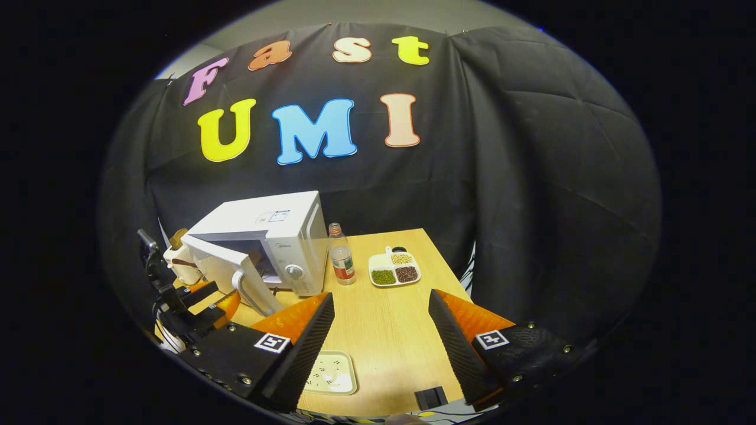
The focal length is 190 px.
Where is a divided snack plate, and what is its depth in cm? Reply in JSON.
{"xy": [379, 263], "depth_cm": 64.6}
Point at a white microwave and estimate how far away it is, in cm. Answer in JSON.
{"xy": [269, 254], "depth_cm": 42.1}
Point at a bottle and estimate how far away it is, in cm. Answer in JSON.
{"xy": [339, 251], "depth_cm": 49.9}
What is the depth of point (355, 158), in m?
0.795
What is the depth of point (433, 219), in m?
0.985
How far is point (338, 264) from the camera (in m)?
0.512
